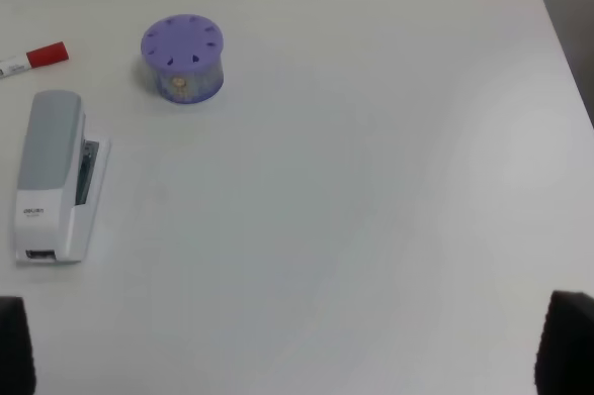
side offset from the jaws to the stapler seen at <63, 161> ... Left 16.4 cm.
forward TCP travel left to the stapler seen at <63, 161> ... 34.2 cm.
